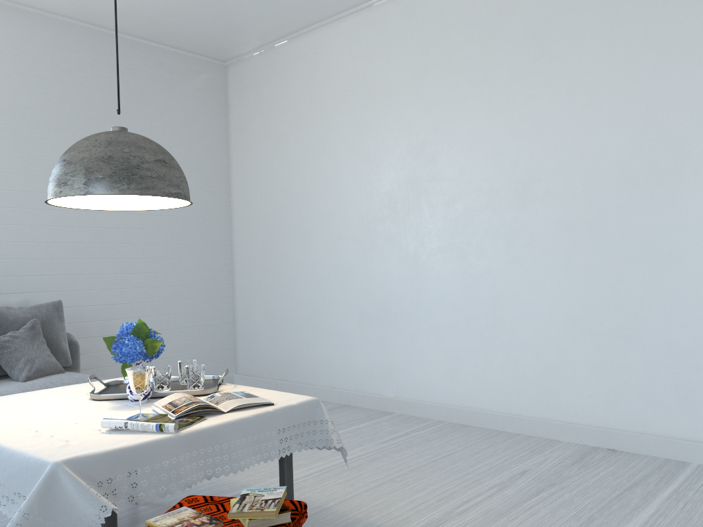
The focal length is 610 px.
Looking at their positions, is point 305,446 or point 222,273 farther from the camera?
point 222,273

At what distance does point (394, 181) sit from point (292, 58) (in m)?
1.88

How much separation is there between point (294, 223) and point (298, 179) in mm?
447

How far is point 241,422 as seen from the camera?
90.7 inches

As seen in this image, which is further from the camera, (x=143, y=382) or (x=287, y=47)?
(x=287, y=47)

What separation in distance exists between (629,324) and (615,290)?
0.80 ft

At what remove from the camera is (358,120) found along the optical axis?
18.4 feet

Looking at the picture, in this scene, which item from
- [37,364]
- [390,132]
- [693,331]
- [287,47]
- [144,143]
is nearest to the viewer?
[144,143]

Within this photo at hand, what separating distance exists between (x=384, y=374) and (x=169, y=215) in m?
2.82

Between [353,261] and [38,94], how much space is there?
3.19 meters

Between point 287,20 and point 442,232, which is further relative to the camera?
point 287,20

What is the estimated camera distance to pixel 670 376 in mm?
3898

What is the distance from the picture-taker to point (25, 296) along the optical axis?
17.4 ft

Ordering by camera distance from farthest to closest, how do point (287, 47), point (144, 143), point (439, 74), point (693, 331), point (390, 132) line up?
point (287, 47), point (390, 132), point (439, 74), point (693, 331), point (144, 143)

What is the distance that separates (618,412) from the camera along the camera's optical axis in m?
4.12

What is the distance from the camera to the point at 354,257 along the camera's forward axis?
18.7 ft

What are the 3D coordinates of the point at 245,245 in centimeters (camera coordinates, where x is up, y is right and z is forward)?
(33, -118, 678)

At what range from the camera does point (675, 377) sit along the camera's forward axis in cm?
388

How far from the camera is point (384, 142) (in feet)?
17.8

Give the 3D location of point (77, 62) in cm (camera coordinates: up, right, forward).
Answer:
(198, -256, 569)

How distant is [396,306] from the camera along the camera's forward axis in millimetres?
5373

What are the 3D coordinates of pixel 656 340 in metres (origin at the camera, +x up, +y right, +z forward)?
(-0.42, 1.98, 3.95)

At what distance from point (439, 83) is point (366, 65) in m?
0.85
